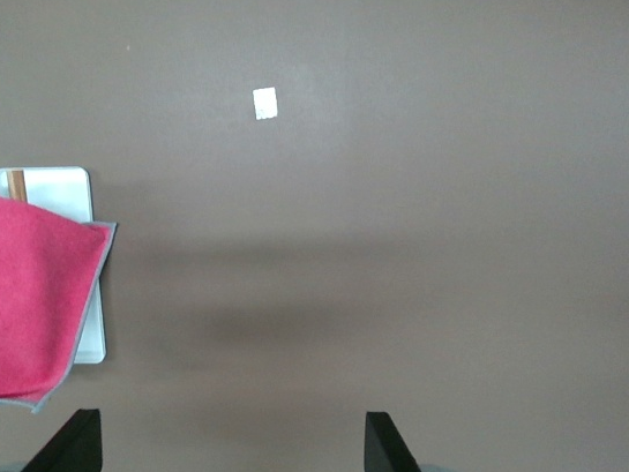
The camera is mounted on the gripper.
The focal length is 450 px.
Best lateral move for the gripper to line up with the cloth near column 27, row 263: left.
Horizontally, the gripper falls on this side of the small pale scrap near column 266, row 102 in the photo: left
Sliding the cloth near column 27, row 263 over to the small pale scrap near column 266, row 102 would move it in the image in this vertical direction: up.
